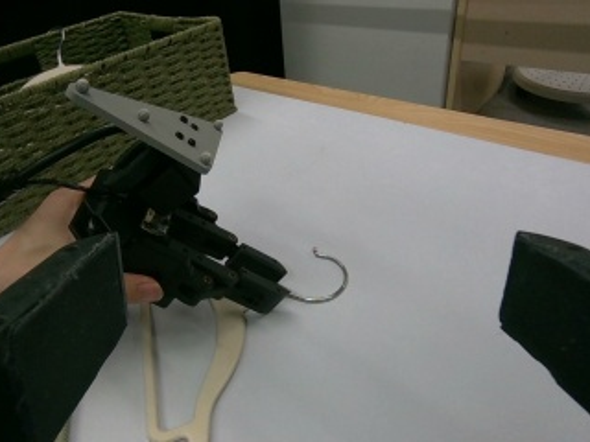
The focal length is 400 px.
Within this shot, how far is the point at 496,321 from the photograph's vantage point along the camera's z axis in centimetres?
25.6

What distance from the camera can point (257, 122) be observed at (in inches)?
20.64

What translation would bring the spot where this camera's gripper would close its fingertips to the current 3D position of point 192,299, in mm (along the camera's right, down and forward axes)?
(-65, 41, 128)

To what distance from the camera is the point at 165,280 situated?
0.227 m

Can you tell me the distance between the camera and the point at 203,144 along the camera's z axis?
0.213 m

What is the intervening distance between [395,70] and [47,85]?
4.607 feet

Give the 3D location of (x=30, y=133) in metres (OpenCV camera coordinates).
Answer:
(-0.255, -0.084, 0.371)

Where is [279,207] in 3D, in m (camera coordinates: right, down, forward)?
(-0.015, -0.013, 0.374)

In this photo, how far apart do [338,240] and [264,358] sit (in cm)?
11.9

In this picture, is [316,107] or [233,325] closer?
[233,325]

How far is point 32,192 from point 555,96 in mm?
1849

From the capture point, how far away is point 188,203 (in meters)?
0.269

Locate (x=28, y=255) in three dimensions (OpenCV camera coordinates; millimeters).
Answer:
(-150, 19, 218)

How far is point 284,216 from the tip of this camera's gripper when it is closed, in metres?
0.251

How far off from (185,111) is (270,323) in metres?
0.325

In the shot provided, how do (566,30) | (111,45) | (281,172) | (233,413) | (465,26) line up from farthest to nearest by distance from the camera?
(465,26) > (566,30) > (111,45) > (281,172) > (233,413)

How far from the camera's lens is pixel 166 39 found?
1.461 ft

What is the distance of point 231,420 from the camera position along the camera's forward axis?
22.2cm

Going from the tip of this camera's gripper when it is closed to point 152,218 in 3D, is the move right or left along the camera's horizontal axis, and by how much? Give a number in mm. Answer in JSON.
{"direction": "left", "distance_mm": 89}

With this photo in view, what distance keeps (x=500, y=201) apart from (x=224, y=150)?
0.296m

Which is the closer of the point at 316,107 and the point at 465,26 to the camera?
the point at 316,107

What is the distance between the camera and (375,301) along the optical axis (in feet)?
0.912

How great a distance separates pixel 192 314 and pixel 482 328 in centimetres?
19.2

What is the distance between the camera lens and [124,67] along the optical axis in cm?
41.8

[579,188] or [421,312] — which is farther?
[579,188]

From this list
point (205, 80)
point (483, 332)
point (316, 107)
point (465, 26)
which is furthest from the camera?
point (465, 26)

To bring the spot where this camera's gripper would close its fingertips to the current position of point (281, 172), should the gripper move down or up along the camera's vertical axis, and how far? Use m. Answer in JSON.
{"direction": "up", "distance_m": 0.058}
